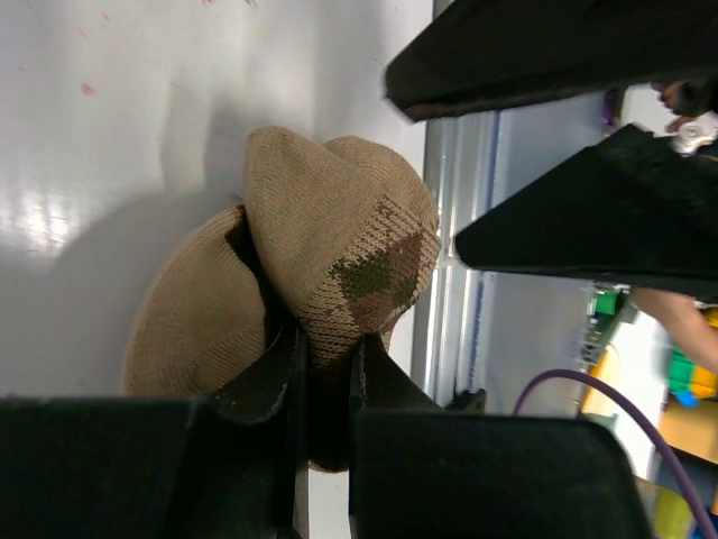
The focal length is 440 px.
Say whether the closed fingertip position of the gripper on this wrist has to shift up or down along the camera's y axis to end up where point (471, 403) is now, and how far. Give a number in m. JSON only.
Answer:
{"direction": "down", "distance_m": 0.074}

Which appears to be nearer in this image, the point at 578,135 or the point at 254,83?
the point at 254,83

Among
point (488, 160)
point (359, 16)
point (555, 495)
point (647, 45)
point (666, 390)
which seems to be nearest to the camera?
point (555, 495)

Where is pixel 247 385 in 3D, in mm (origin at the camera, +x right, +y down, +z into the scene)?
(-21, 22, 85)

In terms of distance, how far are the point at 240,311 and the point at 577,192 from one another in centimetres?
11.5

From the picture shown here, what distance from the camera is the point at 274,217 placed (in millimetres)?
113

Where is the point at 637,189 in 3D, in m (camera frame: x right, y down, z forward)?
(0.090, -0.027, 0.139)

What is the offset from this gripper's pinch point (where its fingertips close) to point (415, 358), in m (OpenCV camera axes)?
(0.040, 0.033, 0.107)

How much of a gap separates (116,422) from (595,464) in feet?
0.117

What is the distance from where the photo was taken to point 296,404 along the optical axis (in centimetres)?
7.5

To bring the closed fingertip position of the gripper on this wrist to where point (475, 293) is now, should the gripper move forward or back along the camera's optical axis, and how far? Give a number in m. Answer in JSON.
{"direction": "forward", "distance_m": 0.150}

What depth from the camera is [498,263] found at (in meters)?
0.145

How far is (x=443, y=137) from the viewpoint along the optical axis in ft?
0.767

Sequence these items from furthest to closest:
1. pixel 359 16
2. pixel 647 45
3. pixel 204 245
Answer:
1. pixel 359 16
2. pixel 204 245
3. pixel 647 45

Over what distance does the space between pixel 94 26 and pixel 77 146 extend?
0.027m

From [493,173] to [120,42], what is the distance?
0.240 meters

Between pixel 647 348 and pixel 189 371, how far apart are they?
5.468 feet

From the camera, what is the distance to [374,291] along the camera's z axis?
0.393 feet

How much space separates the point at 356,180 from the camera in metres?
0.112

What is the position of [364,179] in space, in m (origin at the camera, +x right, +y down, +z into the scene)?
(0.002, -0.024, 0.113)

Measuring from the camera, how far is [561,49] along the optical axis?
74mm

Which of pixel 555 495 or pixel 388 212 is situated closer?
pixel 555 495

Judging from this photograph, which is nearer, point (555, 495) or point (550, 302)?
point (555, 495)

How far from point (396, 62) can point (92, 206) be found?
3.09 inches

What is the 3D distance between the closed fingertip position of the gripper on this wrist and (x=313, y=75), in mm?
88

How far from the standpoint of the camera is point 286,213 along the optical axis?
4.44 inches

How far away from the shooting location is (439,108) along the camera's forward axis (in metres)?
0.085
